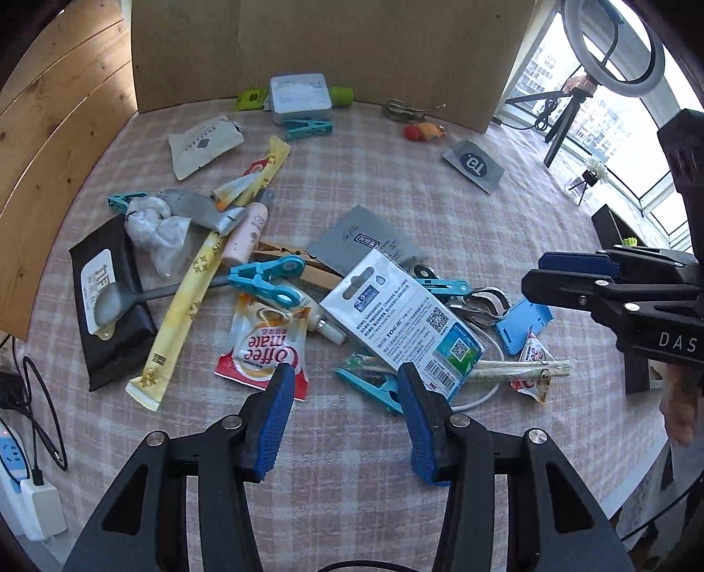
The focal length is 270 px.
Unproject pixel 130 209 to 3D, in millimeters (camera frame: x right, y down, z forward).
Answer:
(-178, -73, 160)

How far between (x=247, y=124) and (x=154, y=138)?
0.127 m

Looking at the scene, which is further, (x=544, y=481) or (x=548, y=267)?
(x=548, y=267)

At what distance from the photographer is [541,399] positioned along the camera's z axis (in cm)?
18.1

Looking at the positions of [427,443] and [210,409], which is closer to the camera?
[427,443]

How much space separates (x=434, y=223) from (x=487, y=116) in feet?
0.850

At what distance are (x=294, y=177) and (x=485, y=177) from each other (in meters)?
0.226

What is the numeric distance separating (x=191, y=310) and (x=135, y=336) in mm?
50

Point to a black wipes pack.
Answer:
[117, 357]

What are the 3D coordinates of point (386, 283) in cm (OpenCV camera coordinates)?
(2.5, -1.0, 17.6)

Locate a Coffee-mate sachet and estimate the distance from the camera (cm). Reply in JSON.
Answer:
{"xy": [263, 347], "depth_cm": 16.2}

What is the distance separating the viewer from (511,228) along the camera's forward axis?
0.255m

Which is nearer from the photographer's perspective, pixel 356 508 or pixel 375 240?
pixel 356 508

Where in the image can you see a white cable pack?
[405, 316]

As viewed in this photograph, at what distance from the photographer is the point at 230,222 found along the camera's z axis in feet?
0.565

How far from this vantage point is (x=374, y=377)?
0.167 m

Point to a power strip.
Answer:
(17, 480)

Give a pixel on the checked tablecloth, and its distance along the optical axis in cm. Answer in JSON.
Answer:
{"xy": [396, 176], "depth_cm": 24.9}

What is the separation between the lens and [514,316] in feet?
0.686

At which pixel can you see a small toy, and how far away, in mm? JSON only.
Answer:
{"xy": [422, 131], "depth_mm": 272}

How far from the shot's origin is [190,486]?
0.407 feet

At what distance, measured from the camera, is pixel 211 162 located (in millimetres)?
221

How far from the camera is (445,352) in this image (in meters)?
0.165
